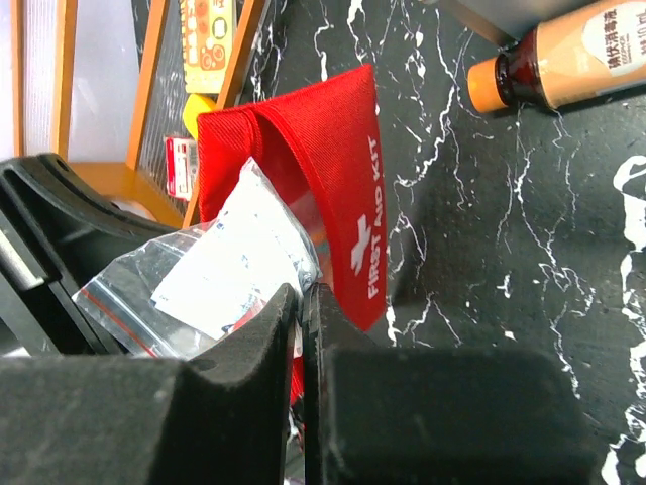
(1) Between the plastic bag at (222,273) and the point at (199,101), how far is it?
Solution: 33.6 cm
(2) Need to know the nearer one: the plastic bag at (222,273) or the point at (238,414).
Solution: the point at (238,414)
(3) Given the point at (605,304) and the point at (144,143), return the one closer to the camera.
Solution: the point at (605,304)
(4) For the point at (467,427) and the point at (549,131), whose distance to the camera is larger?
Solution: the point at (549,131)
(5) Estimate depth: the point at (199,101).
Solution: 43.3 cm
